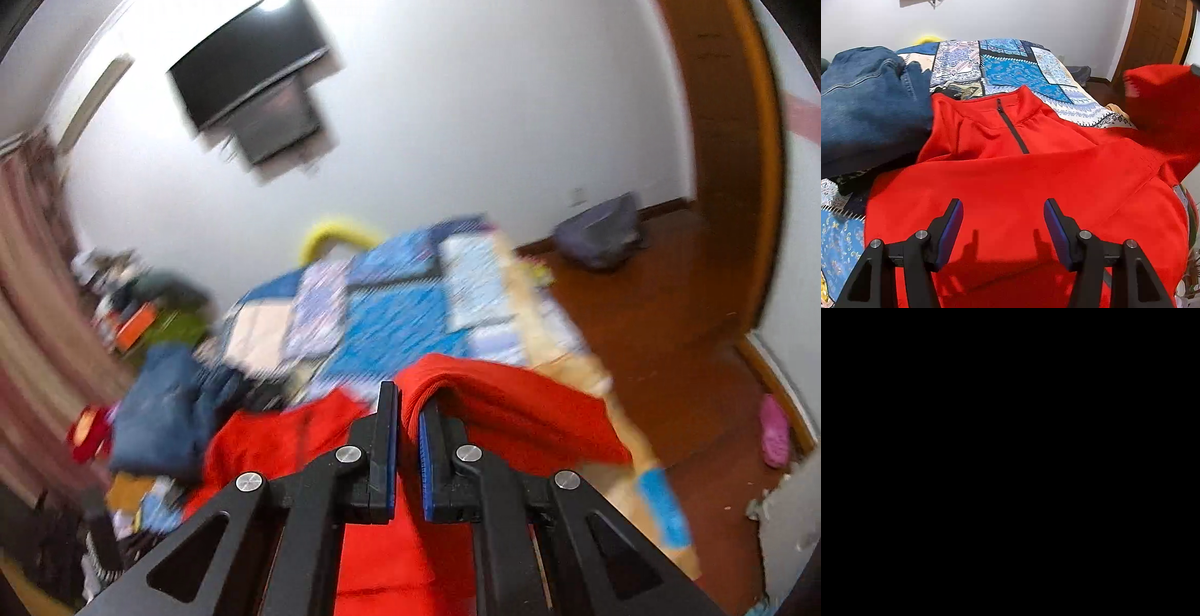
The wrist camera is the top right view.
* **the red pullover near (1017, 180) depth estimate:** 20.6 centimetres
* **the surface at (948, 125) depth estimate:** 19.4 centimetres
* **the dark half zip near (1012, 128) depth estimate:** 27.6 centimetres
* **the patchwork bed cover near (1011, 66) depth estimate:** 52.4 centimetres
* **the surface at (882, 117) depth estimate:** 13.0 centimetres
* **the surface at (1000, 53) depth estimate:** 53.8 centimetres
